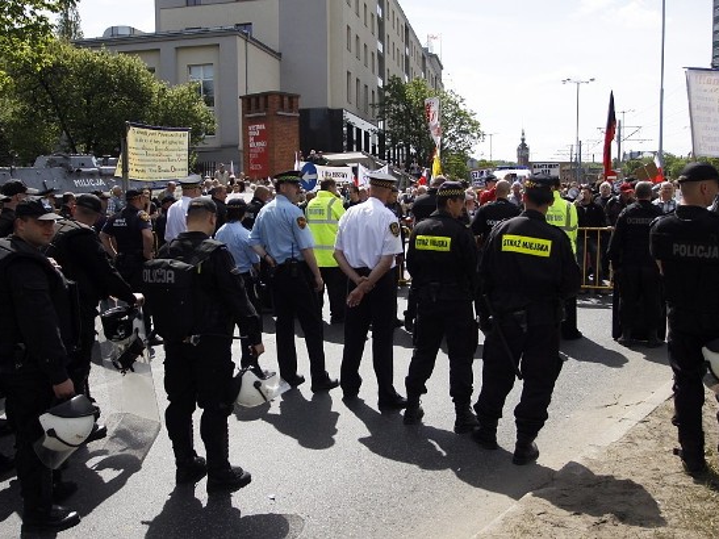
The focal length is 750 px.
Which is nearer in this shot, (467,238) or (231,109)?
(467,238)

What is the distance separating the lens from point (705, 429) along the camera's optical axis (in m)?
5.62

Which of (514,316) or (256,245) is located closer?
(514,316)

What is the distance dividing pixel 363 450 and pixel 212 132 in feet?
122

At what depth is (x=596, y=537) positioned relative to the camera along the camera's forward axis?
3.95m

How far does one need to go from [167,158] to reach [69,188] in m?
8.16

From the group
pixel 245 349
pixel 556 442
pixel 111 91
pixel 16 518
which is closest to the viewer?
pixel 16 518

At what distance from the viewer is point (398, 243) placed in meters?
6.62

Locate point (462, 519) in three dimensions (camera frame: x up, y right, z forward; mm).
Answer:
(-1493, 611, 4454)

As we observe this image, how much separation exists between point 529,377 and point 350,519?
1.68 metres

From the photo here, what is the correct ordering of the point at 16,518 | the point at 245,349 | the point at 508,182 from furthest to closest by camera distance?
1. the point at 508,182
2. the point at 245,349
3. the point at 16,518

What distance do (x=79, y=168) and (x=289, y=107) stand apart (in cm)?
1770

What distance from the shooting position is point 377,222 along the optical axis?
6.65 m

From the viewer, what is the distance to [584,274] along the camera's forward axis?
13030 millimetres

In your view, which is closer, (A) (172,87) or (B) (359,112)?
(A) (172,87)

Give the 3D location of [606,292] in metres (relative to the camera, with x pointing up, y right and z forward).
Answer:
(-0.40, 4.29, 13.00)

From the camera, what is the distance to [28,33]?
16.1 m

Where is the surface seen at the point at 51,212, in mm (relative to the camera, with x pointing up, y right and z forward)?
(344, -1848, 4456)

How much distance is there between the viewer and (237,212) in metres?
8.10

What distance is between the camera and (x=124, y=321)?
5.44m

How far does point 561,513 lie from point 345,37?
4977 centimetres

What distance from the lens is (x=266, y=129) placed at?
36.8 metres

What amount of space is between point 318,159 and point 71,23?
43.6m
